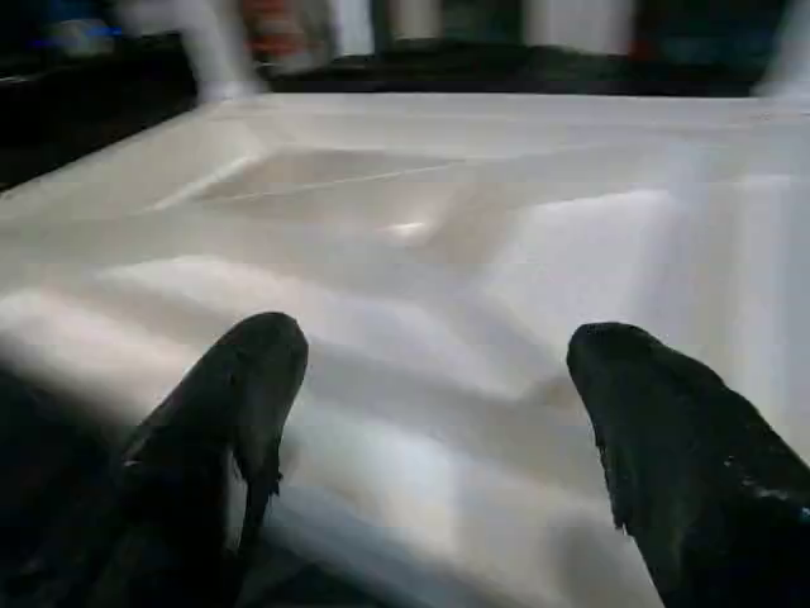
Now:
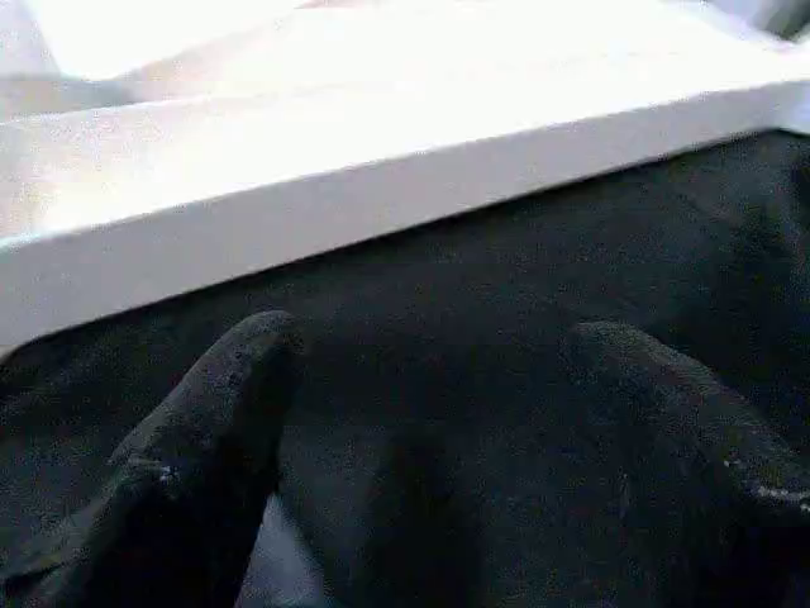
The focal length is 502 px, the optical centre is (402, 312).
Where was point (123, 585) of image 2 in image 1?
on the gripper
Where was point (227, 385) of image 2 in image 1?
on the gripper
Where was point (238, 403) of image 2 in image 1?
on the gripper
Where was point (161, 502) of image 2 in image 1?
on the gripper
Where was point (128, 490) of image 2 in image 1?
on the gripper
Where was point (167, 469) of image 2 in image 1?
on the gripper
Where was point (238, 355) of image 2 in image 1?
on the gripper
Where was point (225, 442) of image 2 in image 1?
on the gripper
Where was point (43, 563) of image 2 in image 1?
on the gripper
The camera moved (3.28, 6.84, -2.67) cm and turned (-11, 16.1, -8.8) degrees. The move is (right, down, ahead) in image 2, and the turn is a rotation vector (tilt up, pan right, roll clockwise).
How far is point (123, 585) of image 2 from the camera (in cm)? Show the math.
Match in image 1: it moves with the camera, so can't triangulate
Depth by eye ≈ 5.4 cm
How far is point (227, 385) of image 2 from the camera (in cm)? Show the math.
Match in image 1: it moves with the camera, so can't triangulate
Depth by eye ≈ 7.7 cm
